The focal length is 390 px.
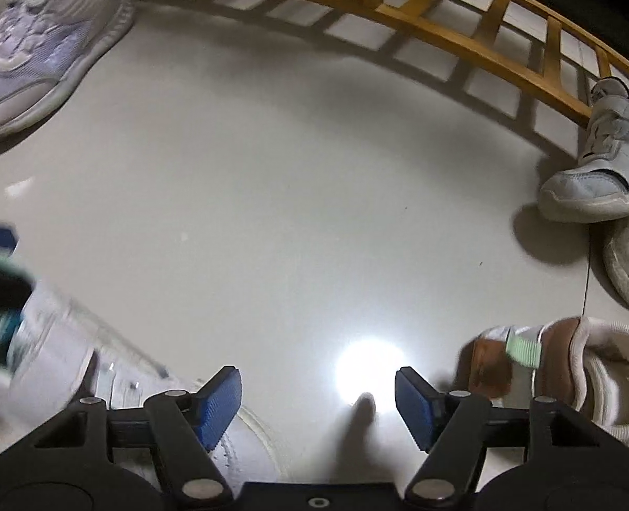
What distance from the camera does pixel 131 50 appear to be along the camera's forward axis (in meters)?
0.302

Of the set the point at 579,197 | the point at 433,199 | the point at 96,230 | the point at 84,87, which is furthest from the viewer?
the point at 84,87

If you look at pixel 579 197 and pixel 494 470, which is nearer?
pixel 494 470

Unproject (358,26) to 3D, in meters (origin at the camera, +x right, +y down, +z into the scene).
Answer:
(0.042, -0.227, 0.339)

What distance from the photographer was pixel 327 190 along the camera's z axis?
24.2cm

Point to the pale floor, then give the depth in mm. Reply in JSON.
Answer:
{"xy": [267, 204], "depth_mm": 234}

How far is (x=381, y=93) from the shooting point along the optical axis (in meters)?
0.291

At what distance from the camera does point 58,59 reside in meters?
0.246

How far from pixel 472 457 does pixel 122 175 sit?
252 mm

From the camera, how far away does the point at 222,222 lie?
226 millimetres

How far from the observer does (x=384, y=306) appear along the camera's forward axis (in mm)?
210

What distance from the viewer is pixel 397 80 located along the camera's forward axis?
30.1cm

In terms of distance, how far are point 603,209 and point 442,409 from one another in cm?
17.9

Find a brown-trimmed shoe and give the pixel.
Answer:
(582,372)

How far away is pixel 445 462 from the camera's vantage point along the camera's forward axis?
0.061 m

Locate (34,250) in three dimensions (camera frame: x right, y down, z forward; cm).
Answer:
(-18.1, -0.6, 20.7)

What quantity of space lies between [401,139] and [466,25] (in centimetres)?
23.7

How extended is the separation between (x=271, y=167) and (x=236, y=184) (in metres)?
0.025

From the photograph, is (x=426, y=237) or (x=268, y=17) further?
(x=268, y=17)
